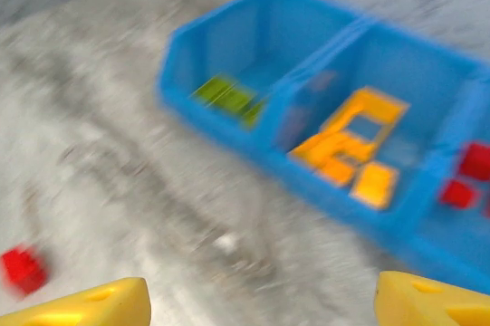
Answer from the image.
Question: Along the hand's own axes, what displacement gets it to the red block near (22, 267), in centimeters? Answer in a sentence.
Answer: Shift 19.9 cm to the left, 13.9 cm down and 15.9 cm forward.

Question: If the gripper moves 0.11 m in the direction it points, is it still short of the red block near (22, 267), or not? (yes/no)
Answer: Yes

